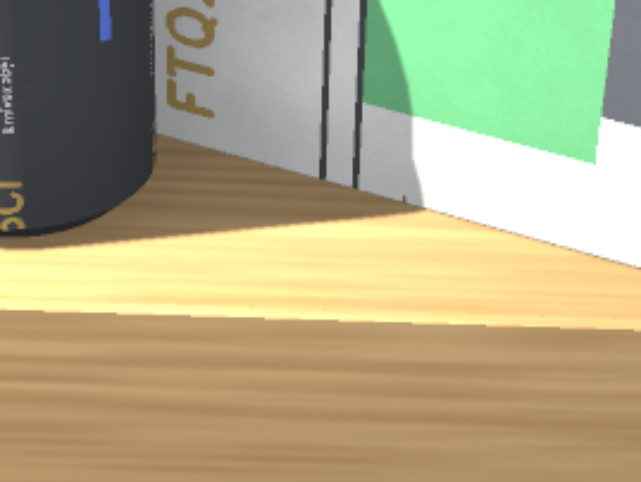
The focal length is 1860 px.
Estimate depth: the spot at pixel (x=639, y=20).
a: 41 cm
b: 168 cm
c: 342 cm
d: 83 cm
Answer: a
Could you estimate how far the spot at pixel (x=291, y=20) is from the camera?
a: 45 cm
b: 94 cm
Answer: a
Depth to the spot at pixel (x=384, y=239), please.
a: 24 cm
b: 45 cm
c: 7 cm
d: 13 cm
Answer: b
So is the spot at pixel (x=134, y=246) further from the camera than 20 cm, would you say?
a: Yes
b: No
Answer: a
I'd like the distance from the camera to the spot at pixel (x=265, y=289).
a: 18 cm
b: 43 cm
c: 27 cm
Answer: b
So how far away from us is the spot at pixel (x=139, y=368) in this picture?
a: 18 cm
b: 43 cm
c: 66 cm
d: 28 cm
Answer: b
